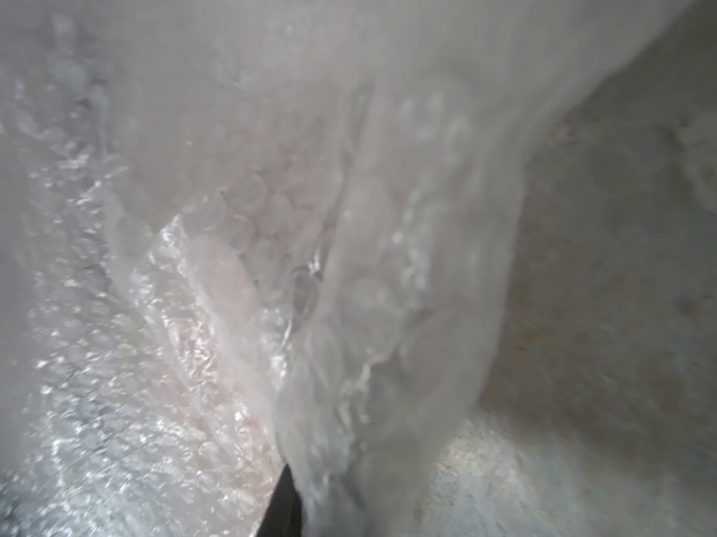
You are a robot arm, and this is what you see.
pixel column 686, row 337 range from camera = 0.09 m.
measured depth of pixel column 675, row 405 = 0.10 m.
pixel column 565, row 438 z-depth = 0.11 m.
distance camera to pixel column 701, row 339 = 0.09 m.
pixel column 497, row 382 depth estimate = 0.11 m.
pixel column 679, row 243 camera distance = 0.09 m.
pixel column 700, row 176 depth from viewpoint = 0.09 m.
